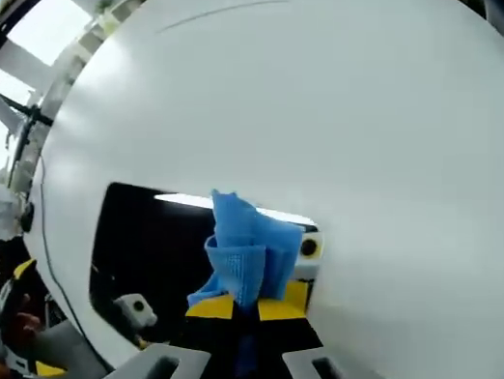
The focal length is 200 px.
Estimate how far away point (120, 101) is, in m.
0.260
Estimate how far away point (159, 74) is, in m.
0.236
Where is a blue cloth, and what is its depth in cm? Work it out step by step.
Location: (251, 248)
Edges: (205, 247), (292, 268)
Span in the image = √((292 - 205)² + (268 - 247)²) = 89 px
Physical span ≈ 4.6 cm
Distance from the camera = focal length · physical span / span in the image = 200 · 4.6 / 89 = 10.3 cm
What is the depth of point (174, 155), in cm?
18.7
